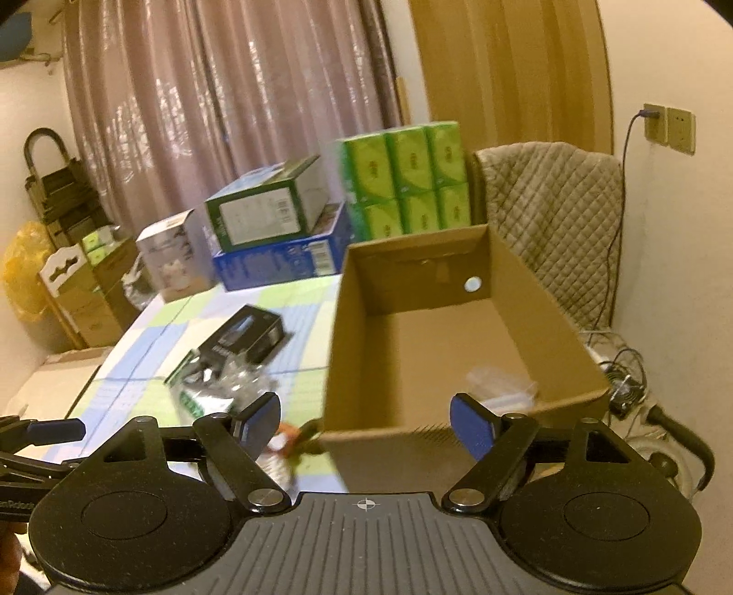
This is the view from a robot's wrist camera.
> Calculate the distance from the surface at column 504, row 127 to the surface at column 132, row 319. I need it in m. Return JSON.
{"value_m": 1.54}
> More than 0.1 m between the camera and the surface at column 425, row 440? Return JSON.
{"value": true}
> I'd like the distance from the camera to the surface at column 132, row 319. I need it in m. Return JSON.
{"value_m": 1.26}
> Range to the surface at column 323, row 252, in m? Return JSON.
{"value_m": 0.68}
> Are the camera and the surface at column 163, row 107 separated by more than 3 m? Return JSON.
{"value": false}
